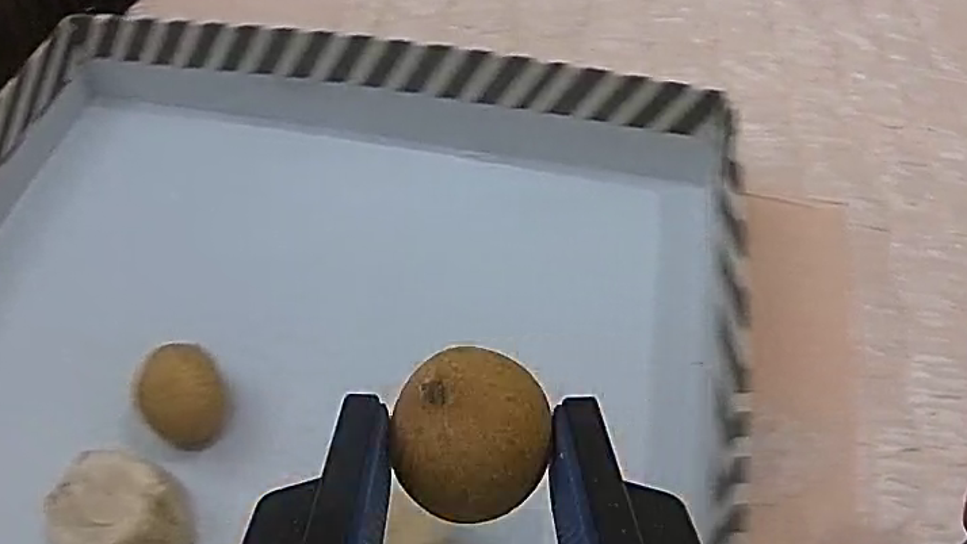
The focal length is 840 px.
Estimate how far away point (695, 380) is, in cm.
21.2
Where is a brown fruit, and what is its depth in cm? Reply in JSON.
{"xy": [471, 416], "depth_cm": 11.2}
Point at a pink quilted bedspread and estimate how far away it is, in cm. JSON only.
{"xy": [952, 275], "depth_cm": 24.1}
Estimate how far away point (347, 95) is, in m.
0.264
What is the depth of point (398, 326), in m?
0.224
